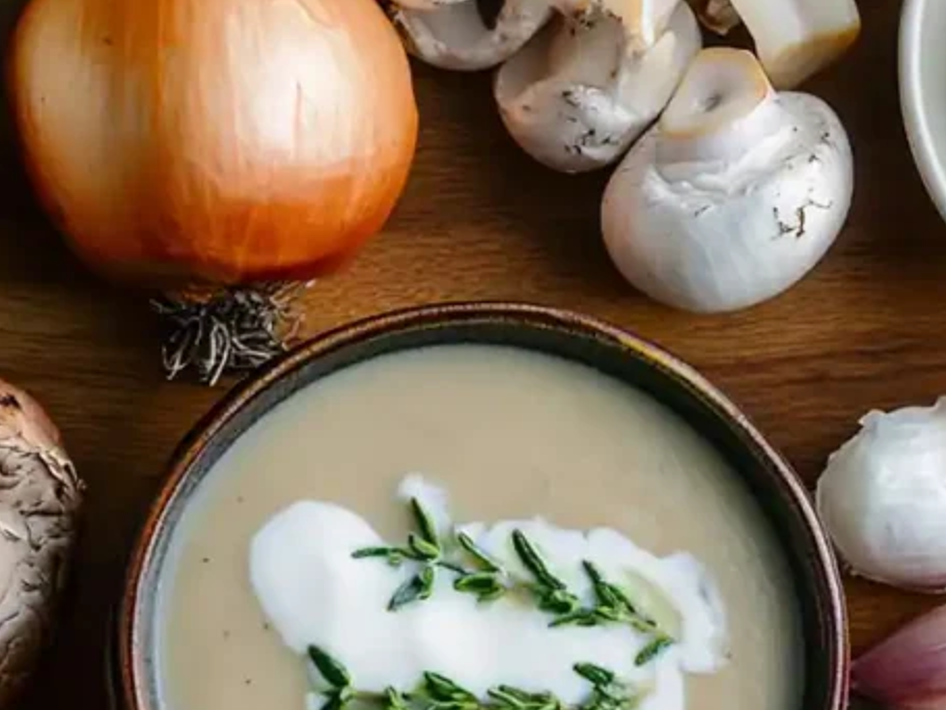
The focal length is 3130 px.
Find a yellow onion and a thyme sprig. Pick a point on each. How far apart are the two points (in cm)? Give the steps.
Yellow onion: pixel (206, 84), depth: about 58.9 cm
Thyme sprig: pixel (469, 708), depth: about 57.1 cm
Difference across the image: about 12.6 cm
Depth difference = 58.9 - 57.1 = 1.8 cm
Total distance = sqrt(difference across the image^2 + depth difference^2) = sqrt(12.6^2 + 1.8^2) = 12.7 cm
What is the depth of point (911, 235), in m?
0.643
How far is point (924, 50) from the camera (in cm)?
63.2
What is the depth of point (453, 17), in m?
0.631
